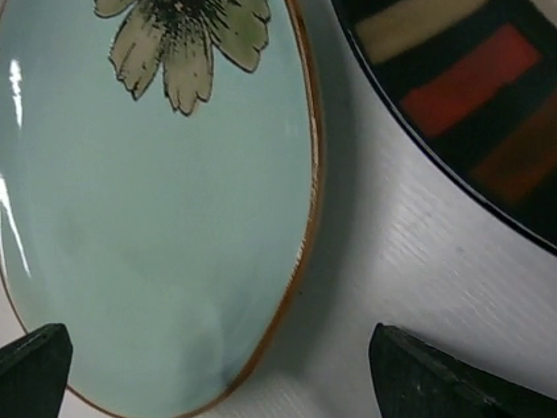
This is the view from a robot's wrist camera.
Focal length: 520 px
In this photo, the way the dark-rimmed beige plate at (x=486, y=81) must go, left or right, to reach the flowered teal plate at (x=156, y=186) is left.
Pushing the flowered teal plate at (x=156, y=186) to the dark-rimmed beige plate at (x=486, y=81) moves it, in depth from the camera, closer
